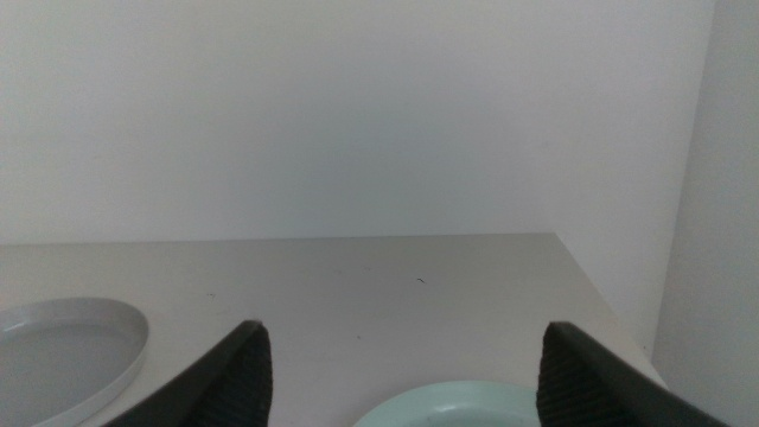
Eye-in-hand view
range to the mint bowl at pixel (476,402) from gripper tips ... 27.1 cm
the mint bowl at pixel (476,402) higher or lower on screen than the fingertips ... lower
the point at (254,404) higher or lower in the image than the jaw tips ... lower
